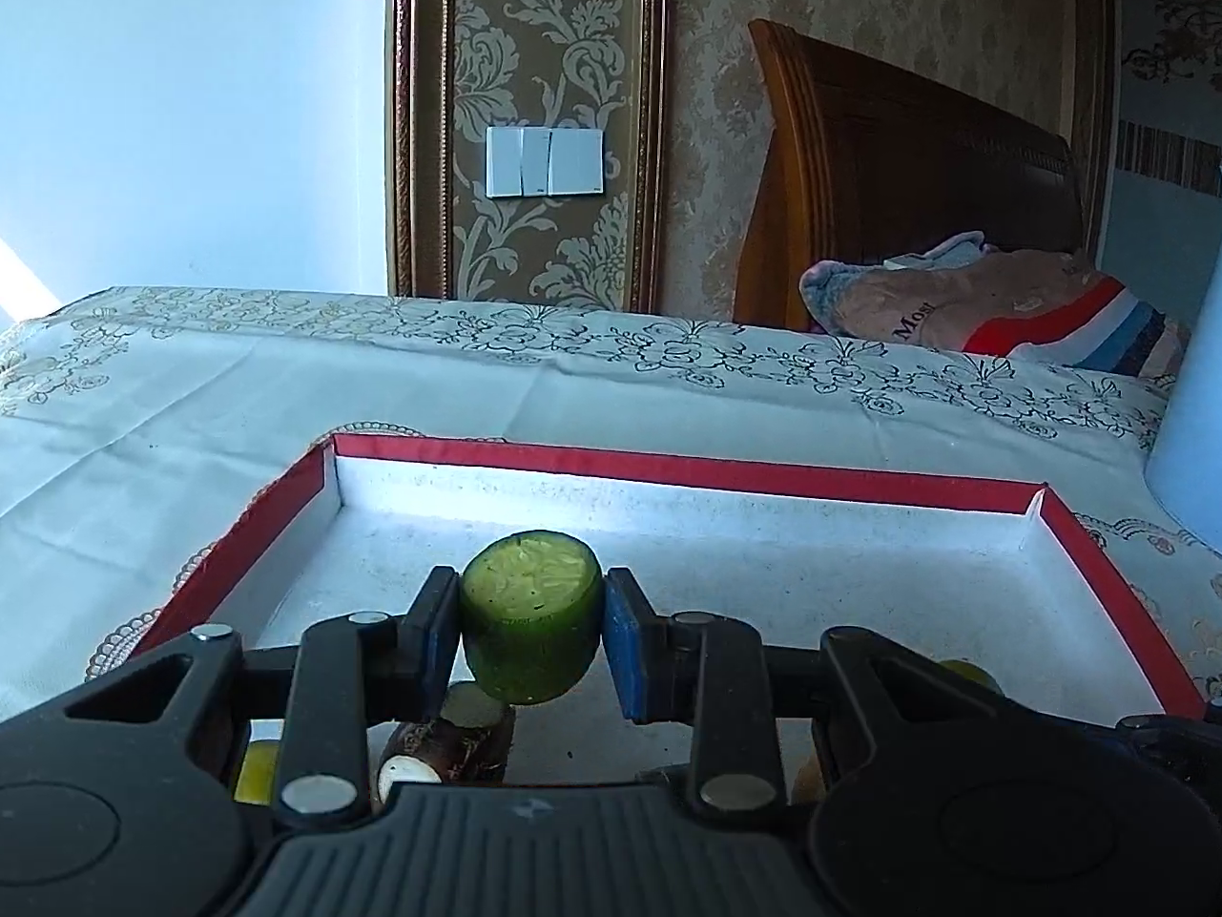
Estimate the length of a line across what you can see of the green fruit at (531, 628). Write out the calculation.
Real size ≈ 3.8 cm
Edges: (531, 531), (531, 703)
Size in pixels = 703 − 531 = 172 px
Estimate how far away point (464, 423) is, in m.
0.39
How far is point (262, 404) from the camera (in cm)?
40.2
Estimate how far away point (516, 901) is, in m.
0.04
